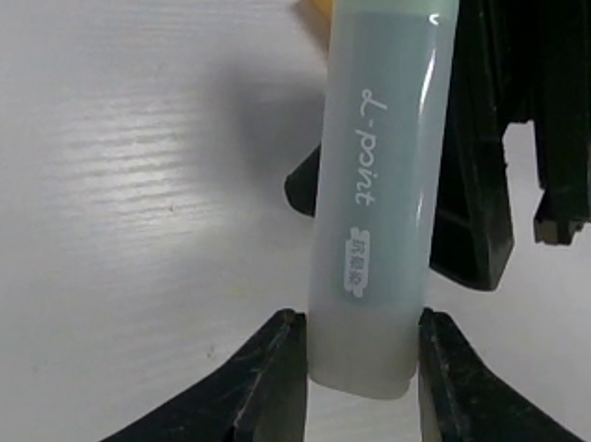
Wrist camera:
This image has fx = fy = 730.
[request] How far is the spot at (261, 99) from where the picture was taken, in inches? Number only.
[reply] 10.5
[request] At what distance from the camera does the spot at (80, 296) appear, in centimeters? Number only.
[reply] 23.1
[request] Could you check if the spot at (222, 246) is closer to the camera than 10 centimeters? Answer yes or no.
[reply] no
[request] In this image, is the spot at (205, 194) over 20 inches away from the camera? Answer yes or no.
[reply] no
